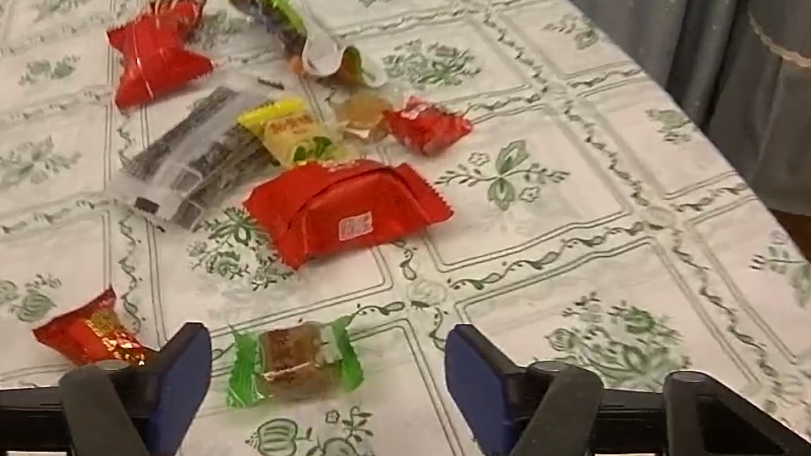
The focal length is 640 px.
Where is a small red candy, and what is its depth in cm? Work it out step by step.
Position in the image: (420, 123)
Endpoints: (385, 112), (457, 141)
Size in the image = sqrt((457 - 385)^2 + (141 - 112)^2) = 78 px
Real size: about 3.4 cm
Distance = focal length * real size / size in the image = 640 * 3.4 / 78 = 27.9 cm
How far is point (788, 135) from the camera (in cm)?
104.1
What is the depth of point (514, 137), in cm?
27.2
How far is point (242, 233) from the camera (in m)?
0.249
